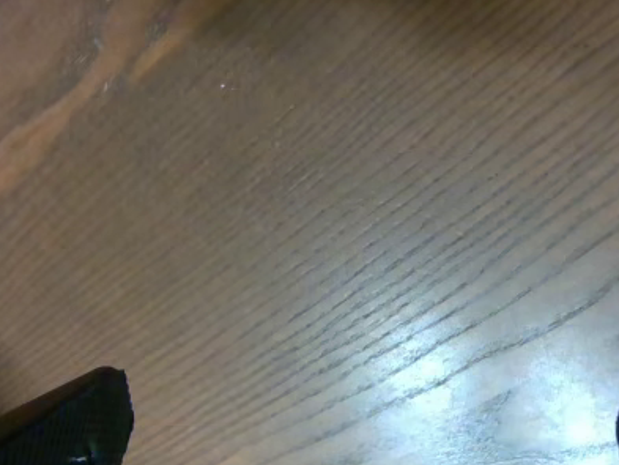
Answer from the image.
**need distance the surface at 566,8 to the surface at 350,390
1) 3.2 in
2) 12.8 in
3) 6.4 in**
3) 6.4 in

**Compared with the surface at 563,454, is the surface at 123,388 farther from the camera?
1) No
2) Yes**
1) No

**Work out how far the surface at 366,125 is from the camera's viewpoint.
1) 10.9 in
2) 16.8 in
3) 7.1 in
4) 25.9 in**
3) 7.1 in

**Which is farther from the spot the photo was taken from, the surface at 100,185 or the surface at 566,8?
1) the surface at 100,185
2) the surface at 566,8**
1) the surface at 100,185

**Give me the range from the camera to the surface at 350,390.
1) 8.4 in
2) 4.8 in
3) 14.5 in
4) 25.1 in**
1) 8.4 in

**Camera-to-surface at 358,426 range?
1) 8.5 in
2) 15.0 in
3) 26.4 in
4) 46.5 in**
1) 8.5 in

